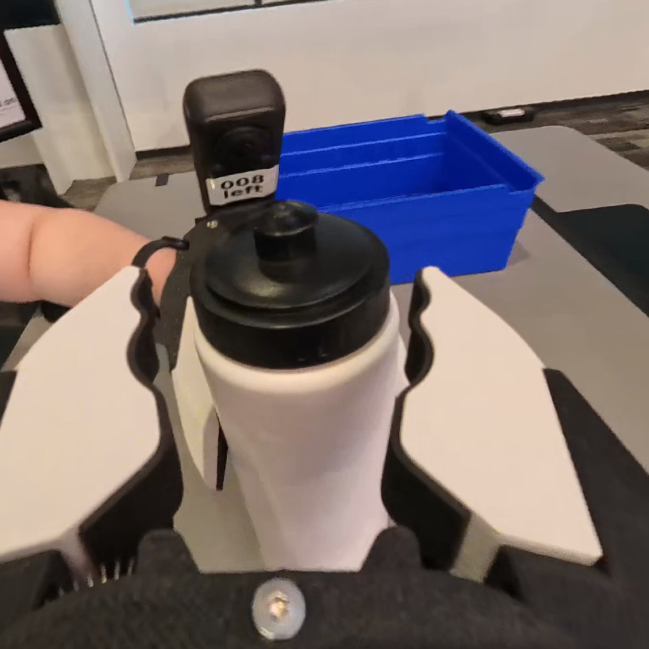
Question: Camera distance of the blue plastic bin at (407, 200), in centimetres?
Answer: ~38.8 cm

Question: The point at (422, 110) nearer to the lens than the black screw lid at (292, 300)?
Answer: nope

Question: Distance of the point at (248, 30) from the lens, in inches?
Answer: ~95.2 in

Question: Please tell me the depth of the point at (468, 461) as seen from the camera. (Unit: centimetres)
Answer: ~7.6 cm

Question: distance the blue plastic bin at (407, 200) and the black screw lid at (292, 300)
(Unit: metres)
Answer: ~0.292 m

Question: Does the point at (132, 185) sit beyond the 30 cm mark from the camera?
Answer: yep

